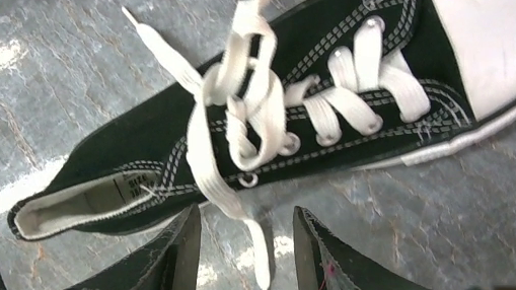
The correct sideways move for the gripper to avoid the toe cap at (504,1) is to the left.
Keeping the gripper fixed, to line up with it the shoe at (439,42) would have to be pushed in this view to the left.
